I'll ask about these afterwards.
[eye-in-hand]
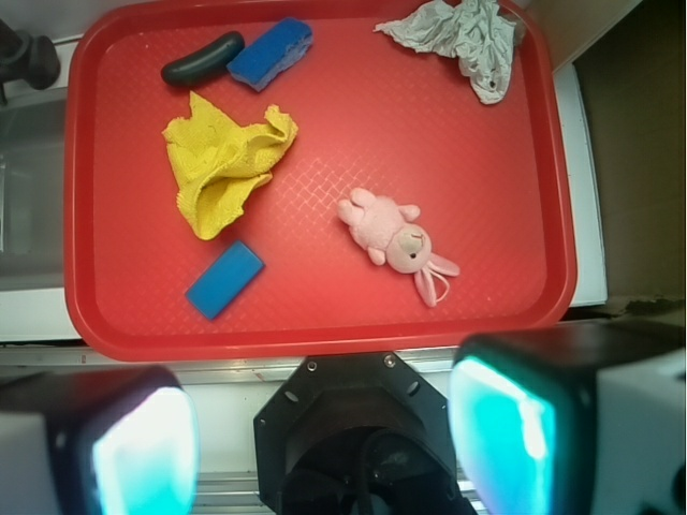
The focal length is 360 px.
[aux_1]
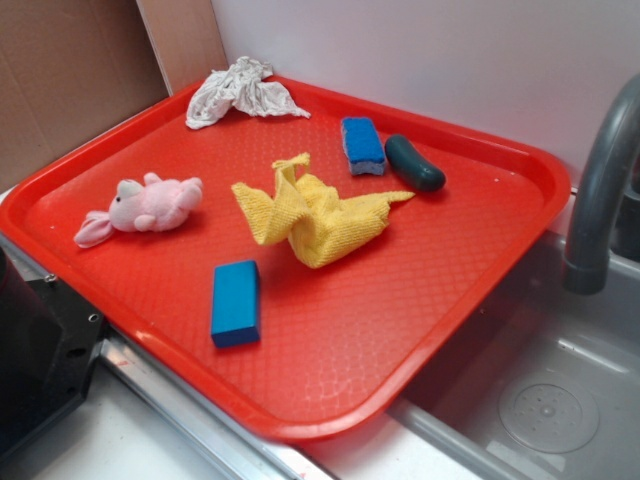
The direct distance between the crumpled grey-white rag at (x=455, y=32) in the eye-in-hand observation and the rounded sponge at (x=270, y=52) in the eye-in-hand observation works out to 15.5 cm.
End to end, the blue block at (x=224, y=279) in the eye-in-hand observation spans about 6.5 cm.
